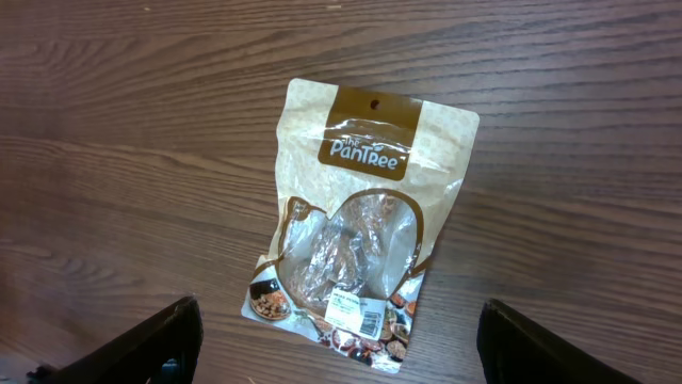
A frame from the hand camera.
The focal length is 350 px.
Prompt: Left or right of the claw is the bag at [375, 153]?
Response: Right.

Prompt: The bag: how far in front of the fingers, along the direction the hand points? Roughly is fine.
Response: 19 centimeters.

Prompt: Is the separation between the small white label and the tool tip below 50 centimeters? (yes/no)
Response: Yes.

